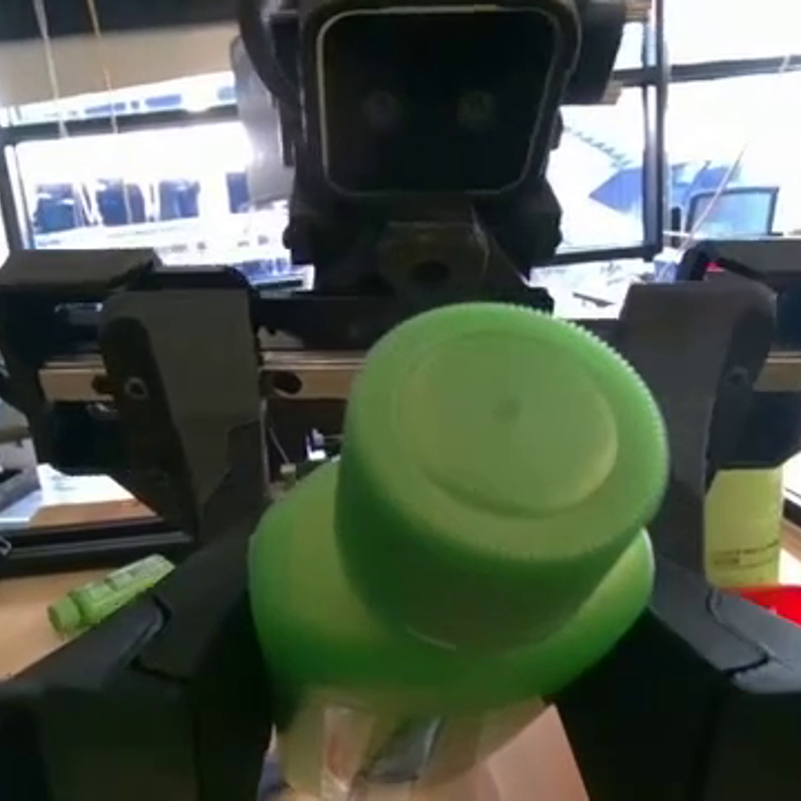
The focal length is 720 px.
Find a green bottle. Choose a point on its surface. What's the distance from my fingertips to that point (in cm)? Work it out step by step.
Where the fingertips would meet: at (415, 521), depth ≈ 10.9 cm
Green bottle: at (452, 557), depth ≈ 5.3 cm
Ahead = object depth - fingertip depth = 5.3 - 10.9 = -5.6 cm
Right of the fingertips ≈ -0.3 cm
Down from the fingertips ≈ -0.7 cm
Distance = √(ahead² + right² + down²) = √((-5.6)² + (-0.3)² + (-0.7)²) = 5.7 cm
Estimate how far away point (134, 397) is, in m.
0.143
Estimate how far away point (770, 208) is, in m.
3.390
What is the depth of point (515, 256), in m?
0.162
